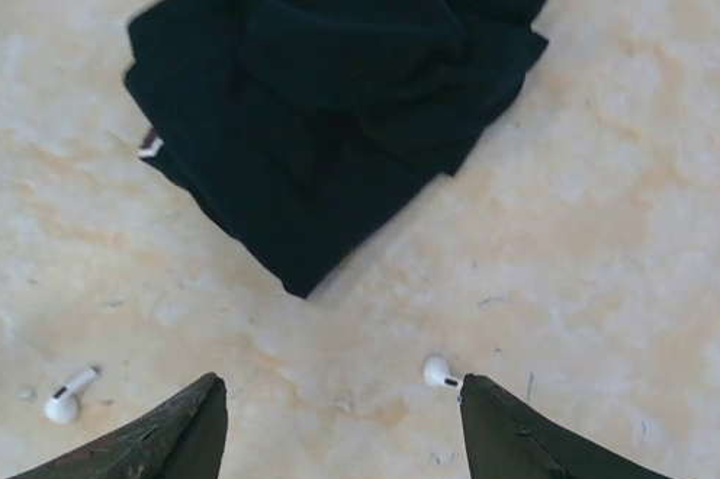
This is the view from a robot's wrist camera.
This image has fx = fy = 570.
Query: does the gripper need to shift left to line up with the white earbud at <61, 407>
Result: Yes.
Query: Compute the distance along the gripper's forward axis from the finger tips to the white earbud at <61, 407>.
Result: Something like 6.9 centimetres.
